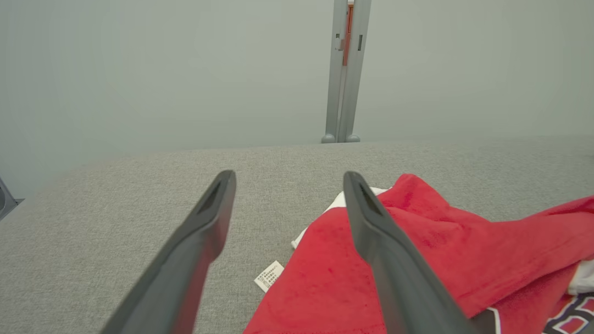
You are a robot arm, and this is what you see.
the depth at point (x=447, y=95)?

28.8 in.

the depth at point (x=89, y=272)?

8.9 in.

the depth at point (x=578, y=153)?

17.2 in.

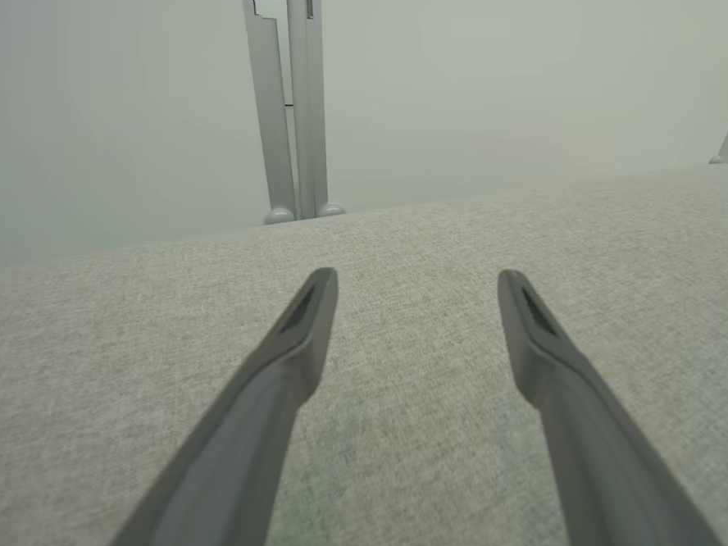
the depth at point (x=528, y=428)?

4.5 in.

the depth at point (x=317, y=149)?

20.4 in.

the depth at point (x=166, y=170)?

18.9 in.

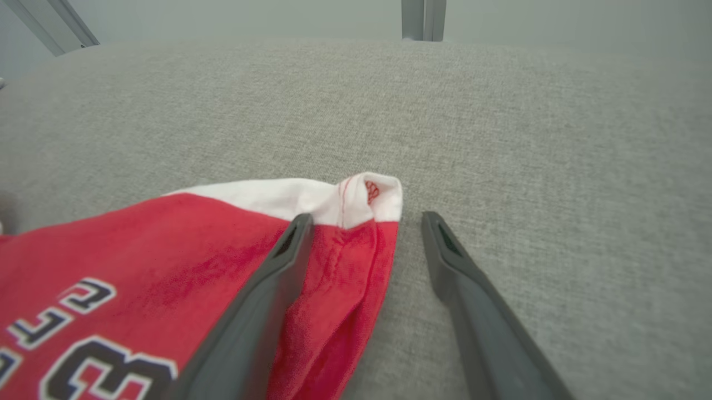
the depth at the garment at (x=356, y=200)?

3.8 in.

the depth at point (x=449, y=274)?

3.1 in.

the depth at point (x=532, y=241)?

3.7 in.

